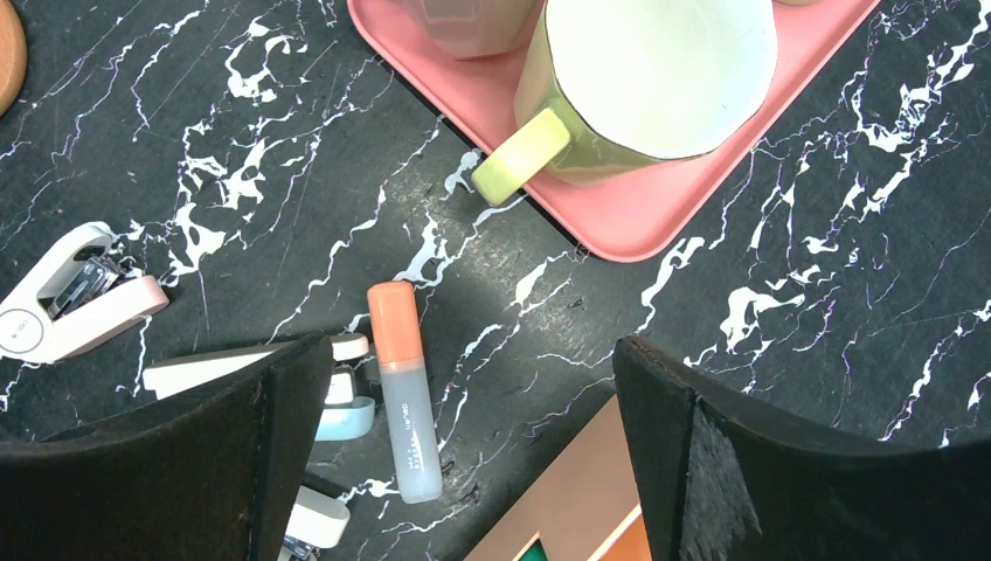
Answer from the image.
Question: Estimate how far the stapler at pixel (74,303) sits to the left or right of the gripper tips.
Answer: 7.5 inches to the left

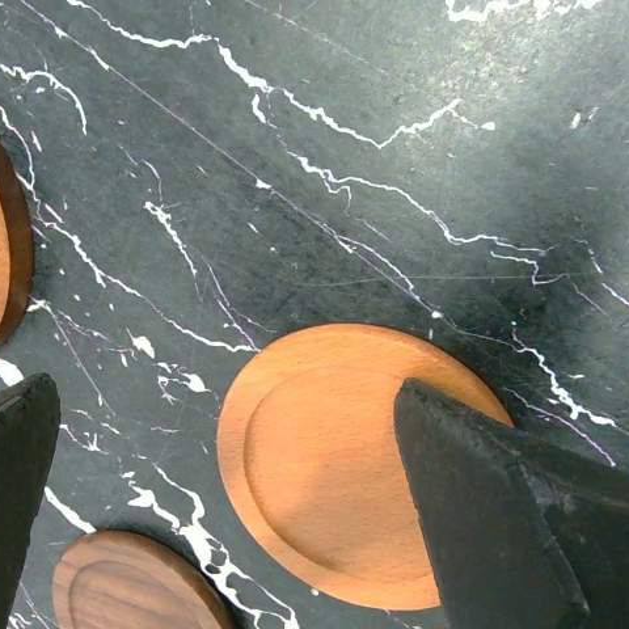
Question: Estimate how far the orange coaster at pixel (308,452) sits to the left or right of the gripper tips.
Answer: 1.0 inches to the right

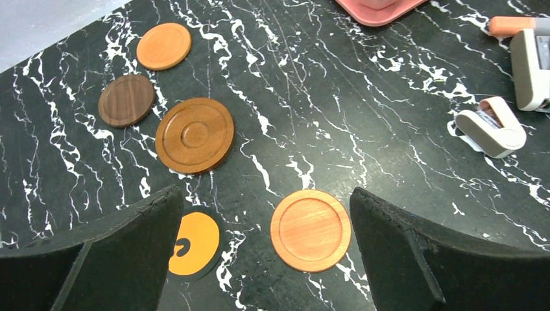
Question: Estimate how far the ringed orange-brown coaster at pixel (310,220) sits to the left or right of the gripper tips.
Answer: 1.9 inches to the right

